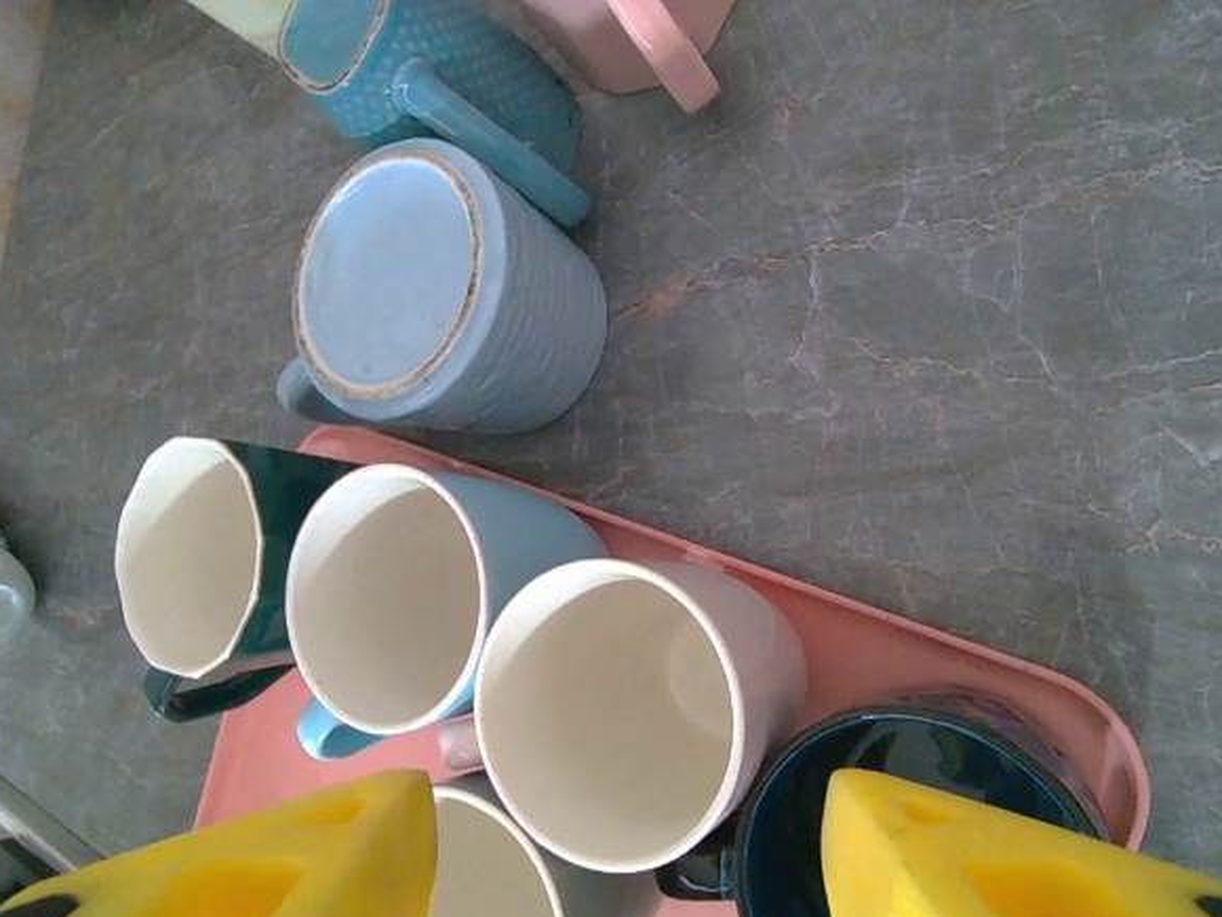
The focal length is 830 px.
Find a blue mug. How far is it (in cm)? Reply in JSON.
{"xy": [392, 68], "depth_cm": 28.6}
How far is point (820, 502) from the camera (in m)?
0.300
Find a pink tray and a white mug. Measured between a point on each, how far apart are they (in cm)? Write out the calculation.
Pink tray: at (869, 654), depth ≈ 28.3 cm
White mug: at (641, 686), depth ≈ 28.1 cm
Gap in the image plane ≈ 7.9 cm
Depth gap = 28.3 − 28.1 = 0.2 cm
Distance = √(gap in the image plane² + depth gap²) = √(7.9² + 0.2²) = 7.9 cm
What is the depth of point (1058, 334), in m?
0.267
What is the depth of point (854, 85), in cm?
30.6
